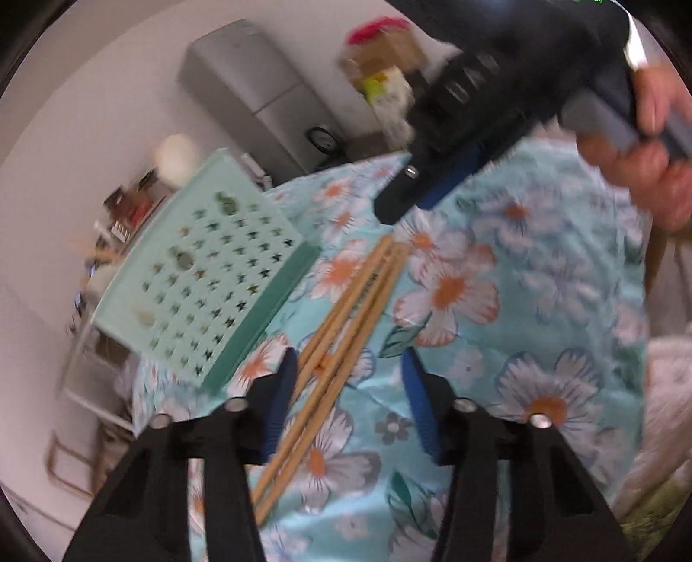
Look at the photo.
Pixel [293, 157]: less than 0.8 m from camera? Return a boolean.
false
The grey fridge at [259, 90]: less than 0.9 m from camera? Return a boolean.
false
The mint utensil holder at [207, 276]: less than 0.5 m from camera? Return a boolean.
true
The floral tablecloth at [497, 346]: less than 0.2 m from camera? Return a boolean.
true
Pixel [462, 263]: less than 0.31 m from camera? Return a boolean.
true
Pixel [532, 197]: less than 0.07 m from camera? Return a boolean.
false
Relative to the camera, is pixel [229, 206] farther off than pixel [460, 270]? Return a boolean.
true
